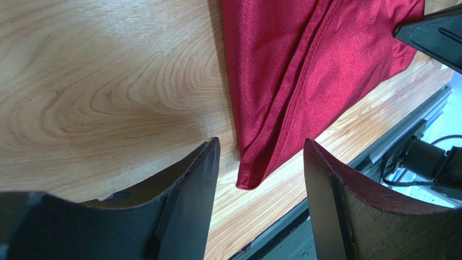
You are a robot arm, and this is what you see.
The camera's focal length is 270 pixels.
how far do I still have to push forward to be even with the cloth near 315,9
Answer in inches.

3.1 in.

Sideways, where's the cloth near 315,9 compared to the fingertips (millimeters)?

34 mm to the right.

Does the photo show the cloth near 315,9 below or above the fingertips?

Above.

